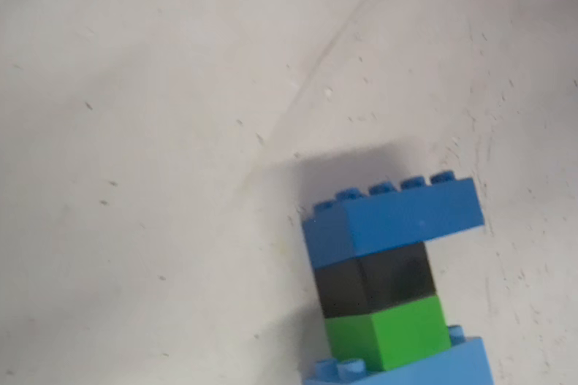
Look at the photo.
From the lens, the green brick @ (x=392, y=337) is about 18.3 centimetres away.
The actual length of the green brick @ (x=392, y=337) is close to 4.5 centimetres.
